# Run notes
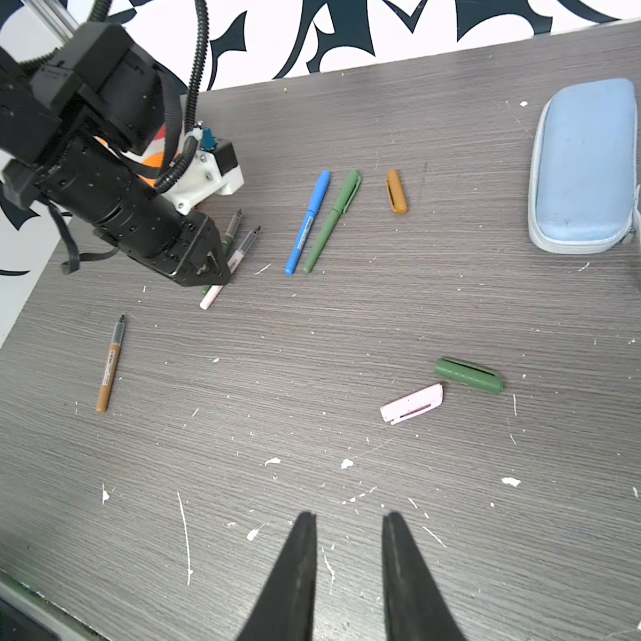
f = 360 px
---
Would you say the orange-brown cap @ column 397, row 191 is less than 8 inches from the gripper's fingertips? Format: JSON {"value": false}
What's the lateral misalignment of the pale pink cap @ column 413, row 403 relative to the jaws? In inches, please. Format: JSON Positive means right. {"right_in": 2.3}
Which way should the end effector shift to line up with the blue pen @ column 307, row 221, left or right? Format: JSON {"value": "left"}
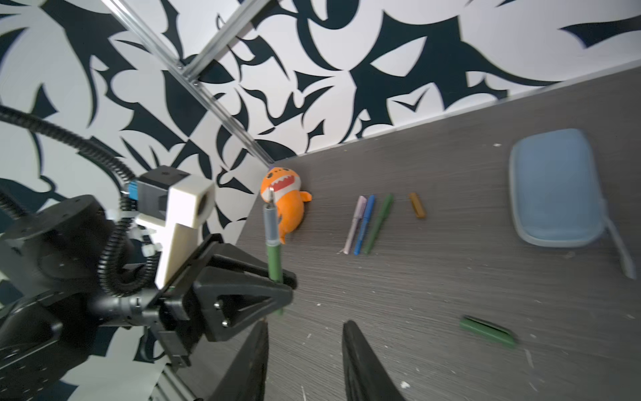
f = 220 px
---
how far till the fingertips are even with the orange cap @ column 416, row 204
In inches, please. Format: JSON {"value_in": 13.1}
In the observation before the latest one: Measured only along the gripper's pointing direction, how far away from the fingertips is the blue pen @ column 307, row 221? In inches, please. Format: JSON {"value_in": 15.1}
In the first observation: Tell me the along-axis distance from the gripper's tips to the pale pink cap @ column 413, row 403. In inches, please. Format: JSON {"value_in": 7.6}
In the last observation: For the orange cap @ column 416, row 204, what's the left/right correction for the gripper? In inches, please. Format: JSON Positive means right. {"right_in": 8.8}
